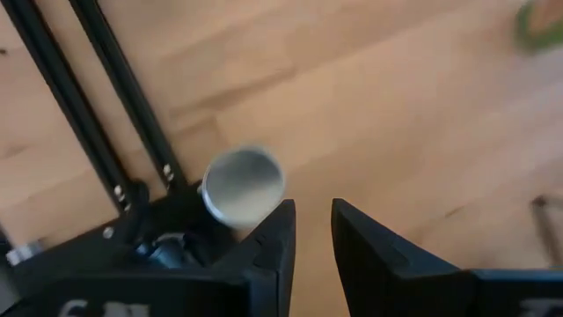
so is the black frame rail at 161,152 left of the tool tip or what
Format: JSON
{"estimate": true}
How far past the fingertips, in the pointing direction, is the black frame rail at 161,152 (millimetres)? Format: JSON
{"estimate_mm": 187}
